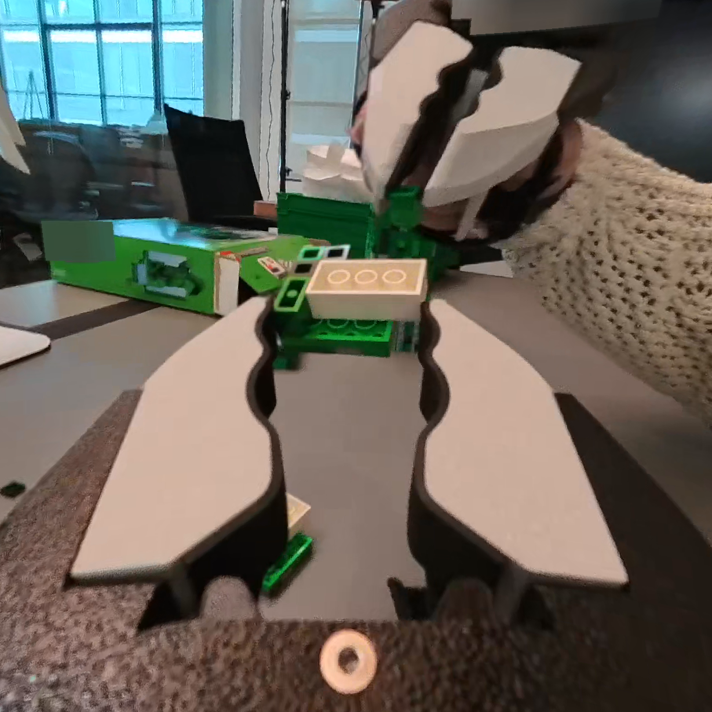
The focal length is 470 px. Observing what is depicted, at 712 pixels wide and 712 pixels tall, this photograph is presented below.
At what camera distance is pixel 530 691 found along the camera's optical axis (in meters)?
0.050

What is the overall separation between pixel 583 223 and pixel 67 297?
0.558 metres

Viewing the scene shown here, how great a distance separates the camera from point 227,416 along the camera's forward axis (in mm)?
86

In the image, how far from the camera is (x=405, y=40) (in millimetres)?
170

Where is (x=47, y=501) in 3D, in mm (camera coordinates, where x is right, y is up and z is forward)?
(-47, -22, 70)

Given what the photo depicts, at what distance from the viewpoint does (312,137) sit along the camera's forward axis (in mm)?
4352

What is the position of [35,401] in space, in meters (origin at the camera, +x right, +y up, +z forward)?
(-0.226, -0.031, 0.321)

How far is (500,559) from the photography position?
0.216 feet

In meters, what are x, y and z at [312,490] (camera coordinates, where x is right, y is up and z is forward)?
(-0.026, -0.074, 0.263)

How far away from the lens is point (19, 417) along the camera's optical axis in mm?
301

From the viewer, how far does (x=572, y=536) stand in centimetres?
6.9

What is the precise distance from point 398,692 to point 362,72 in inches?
183.31

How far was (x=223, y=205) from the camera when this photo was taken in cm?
156.0

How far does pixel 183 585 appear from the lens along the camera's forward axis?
0.208ft
